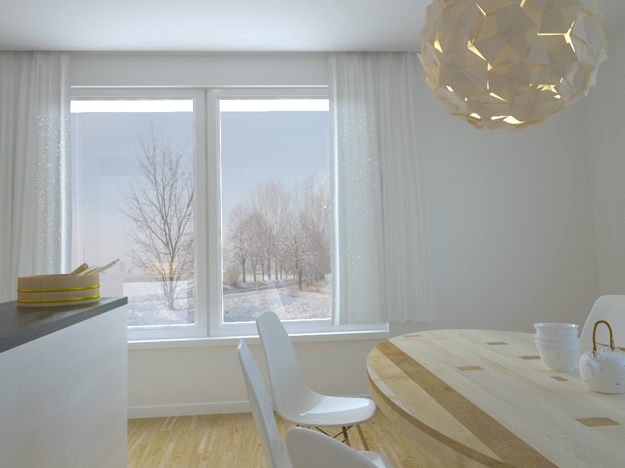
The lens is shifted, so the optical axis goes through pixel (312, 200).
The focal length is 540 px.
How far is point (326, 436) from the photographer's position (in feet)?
2.69

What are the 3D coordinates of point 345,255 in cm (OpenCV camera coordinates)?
(25, 42, 409)

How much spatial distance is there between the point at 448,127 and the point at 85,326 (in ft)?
10.1

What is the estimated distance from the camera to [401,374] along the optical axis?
1.93 m

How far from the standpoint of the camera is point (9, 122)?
3.95 meters

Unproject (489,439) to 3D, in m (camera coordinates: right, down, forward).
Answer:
(0.41, 0.56, 1.27)

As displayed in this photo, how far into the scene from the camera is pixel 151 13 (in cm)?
343

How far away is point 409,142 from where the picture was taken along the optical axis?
13.8ft

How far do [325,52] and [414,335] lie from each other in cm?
243

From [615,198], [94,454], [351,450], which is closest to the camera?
[351,450]

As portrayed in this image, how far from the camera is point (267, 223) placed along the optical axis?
4208 millimetres

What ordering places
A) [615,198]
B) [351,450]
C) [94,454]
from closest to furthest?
[351,450] → [94,454] → [615,198]

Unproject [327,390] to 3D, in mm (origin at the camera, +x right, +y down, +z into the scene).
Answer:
(112, 1430, 4038)

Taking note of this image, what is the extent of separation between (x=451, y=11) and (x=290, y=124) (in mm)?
2561

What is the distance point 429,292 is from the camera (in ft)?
13.4

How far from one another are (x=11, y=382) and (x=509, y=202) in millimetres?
3670

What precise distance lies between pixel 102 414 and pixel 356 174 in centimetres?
239

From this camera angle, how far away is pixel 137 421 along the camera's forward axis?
382cm

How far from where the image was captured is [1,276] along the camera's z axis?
384cm

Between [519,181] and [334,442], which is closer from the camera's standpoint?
[334,442]

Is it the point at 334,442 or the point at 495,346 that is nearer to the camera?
the point at 334,442

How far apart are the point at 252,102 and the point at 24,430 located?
3024 mm

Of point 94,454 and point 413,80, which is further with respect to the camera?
point 413,80
